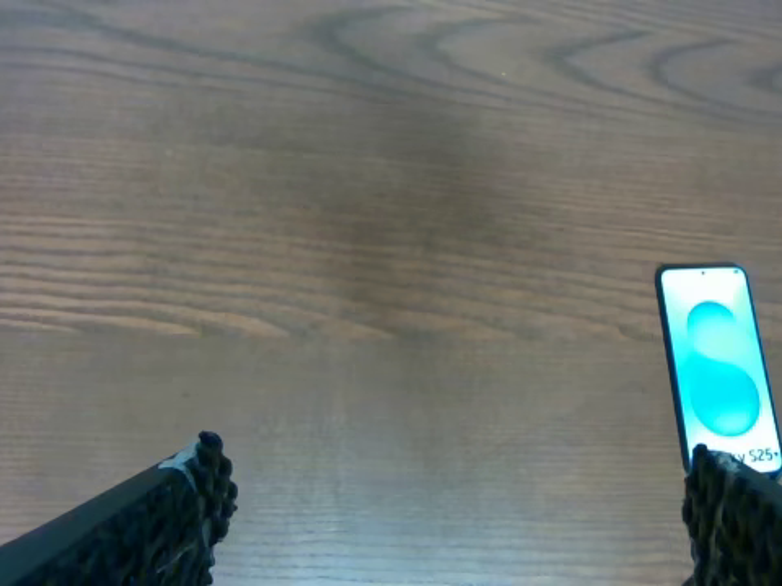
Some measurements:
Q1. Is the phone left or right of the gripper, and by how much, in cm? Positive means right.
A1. 19.0

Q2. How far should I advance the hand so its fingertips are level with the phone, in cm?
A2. 27.1

